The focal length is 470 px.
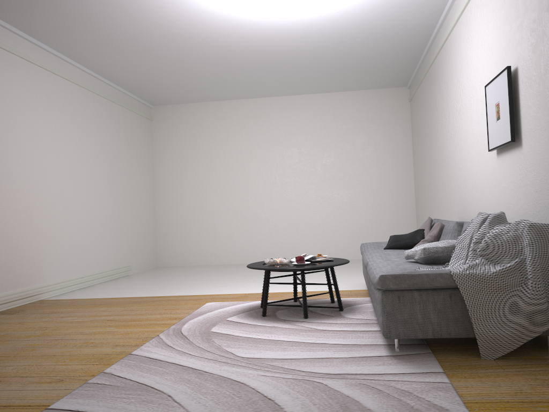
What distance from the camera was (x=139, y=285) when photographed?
6.81 meters

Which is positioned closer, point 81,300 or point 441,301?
point 441,301

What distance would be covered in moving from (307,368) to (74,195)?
518 cm

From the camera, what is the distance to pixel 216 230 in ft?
30.6

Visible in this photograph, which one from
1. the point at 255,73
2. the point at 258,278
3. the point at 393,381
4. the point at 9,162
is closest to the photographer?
the point at 393,381

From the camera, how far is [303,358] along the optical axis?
9.37ft

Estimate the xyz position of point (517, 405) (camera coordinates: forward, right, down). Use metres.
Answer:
(2.07, 0.98, 0.86)

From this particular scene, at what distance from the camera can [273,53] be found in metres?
6.81

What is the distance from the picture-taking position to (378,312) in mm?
3121

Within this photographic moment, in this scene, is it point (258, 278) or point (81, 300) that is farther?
point (258, 278)

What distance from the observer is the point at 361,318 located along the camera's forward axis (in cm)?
384

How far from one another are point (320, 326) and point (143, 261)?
5.96 meters

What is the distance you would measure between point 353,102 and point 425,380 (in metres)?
7.29

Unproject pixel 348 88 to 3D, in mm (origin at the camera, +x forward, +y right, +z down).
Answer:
(8915, 1026, -2209)

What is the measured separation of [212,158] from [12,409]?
7.32 meters

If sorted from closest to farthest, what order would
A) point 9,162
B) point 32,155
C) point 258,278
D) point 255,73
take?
point 9,162
point 32,155
point 258,278
point 255,73

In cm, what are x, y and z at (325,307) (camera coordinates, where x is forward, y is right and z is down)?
(425, 28, 90)

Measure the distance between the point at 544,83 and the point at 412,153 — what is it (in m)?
5.88

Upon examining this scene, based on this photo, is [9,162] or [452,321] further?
[9,162]

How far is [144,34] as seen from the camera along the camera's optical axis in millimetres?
5864

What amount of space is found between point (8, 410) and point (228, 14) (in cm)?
450

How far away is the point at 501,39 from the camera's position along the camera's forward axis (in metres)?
3.87

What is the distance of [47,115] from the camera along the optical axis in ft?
20.0
